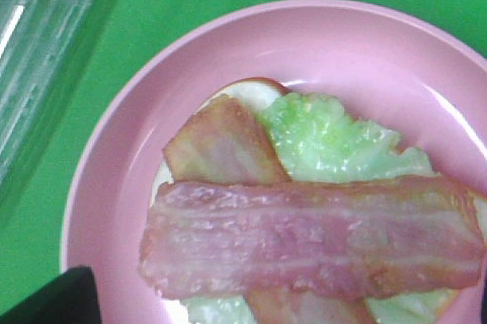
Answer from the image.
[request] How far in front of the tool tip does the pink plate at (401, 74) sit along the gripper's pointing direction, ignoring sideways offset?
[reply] about 4.1 inches
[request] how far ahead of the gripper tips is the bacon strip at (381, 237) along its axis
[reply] about 2.6 inches
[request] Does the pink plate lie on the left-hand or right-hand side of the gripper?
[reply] right
